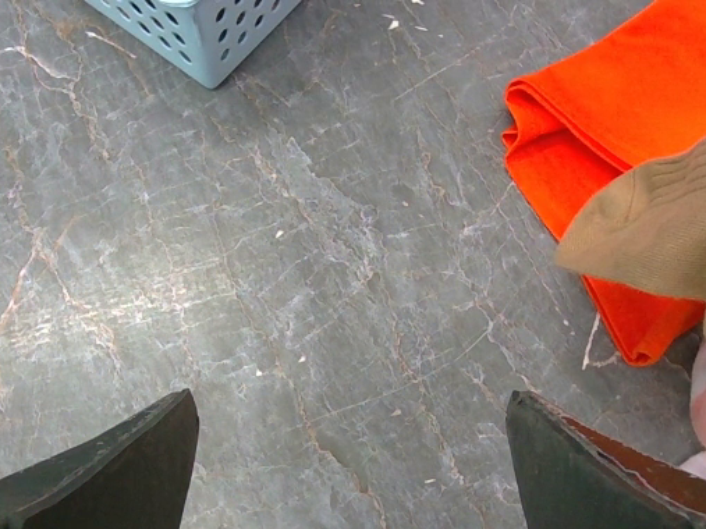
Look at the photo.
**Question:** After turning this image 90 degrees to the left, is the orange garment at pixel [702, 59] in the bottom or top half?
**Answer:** top

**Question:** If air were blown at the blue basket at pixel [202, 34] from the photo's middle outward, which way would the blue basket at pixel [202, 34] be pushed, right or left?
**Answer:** left

